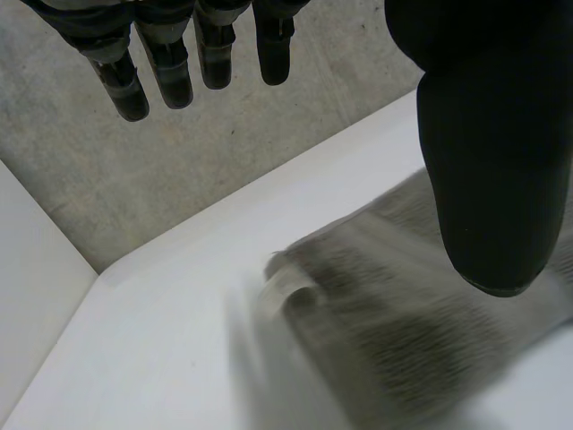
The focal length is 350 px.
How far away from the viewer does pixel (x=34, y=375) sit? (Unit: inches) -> 15.8
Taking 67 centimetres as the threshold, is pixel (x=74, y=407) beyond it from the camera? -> No.
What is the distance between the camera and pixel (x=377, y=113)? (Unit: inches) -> 26.8
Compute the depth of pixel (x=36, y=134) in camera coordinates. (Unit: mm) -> 585
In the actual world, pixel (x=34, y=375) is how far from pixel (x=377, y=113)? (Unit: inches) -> 26.3
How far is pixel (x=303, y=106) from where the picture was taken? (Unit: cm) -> 66.7
